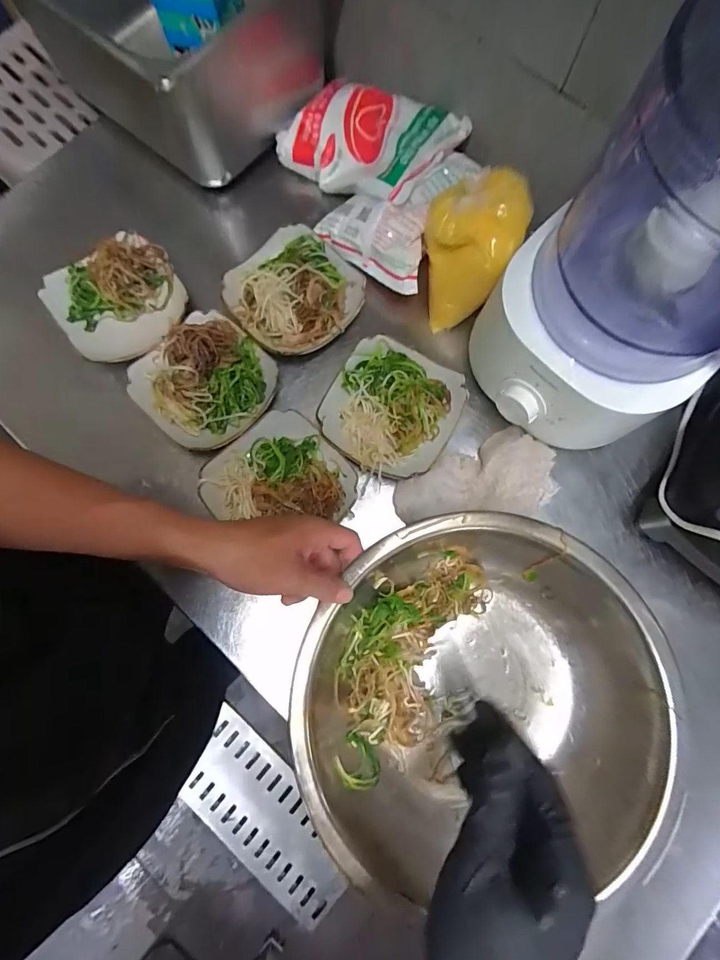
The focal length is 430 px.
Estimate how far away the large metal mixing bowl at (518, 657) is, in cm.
39.5
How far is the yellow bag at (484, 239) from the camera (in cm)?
45.0
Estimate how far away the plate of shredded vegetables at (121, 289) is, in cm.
48.0
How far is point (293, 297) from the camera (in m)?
0.46
